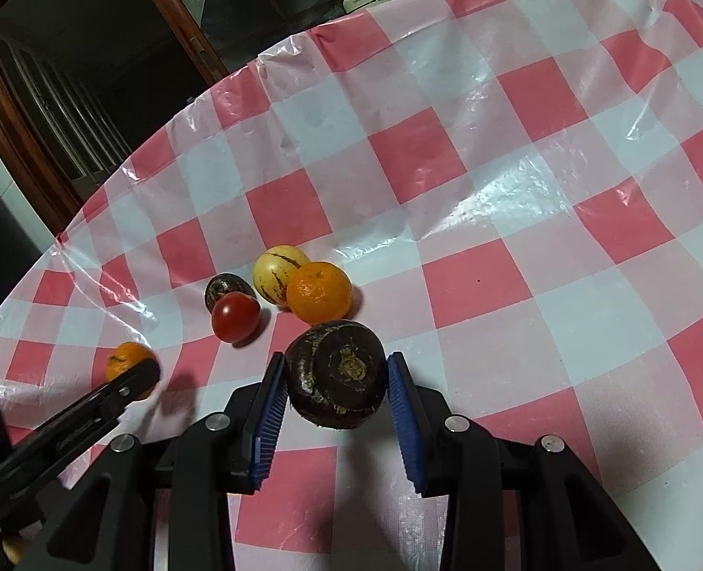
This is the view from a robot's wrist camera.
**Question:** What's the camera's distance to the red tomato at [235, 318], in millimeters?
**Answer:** 217 mm

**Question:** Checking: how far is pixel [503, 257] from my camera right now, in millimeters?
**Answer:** 179 mm

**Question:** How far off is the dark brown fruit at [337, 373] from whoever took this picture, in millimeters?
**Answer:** 107 mm

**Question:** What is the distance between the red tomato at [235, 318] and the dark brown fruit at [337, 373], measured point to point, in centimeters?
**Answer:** 13.5 cm

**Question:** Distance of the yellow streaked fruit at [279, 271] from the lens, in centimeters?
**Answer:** 21.3 cm

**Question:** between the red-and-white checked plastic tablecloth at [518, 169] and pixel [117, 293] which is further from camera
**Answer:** pixel [117, 293]

